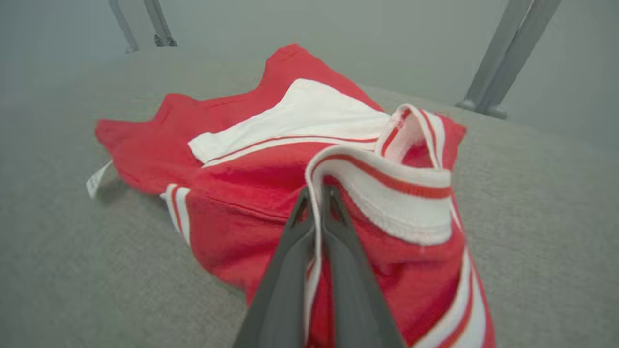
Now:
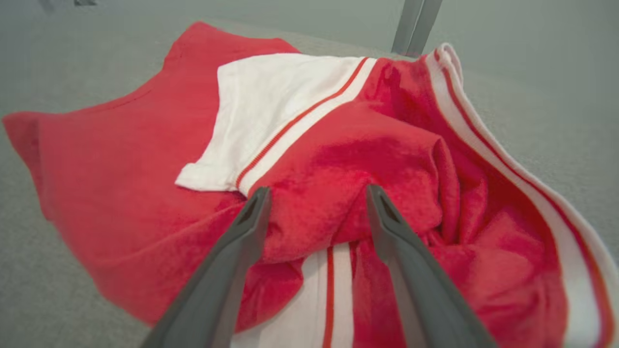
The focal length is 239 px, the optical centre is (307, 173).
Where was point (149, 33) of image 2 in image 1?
[226, 74]
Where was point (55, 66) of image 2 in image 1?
[133, 108]
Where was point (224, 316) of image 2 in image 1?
on the gripper
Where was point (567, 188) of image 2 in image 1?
out of view
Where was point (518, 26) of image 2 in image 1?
out of view
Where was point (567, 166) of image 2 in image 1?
out of view
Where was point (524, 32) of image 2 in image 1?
out of view
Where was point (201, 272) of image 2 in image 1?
on the gripper
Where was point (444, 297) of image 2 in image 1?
on the gripper
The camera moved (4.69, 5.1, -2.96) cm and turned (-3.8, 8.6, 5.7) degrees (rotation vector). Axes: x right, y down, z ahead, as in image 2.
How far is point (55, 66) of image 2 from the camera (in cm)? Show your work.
Match in image 1: (133, 108)
Lens distortion: too large to triangulate
Depth by eye ≈ 23.8 cm
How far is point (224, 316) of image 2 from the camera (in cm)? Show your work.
Match in image 1: it moves with the camera, so can't triangulate
Depth by eye ≈ 5.9 cm
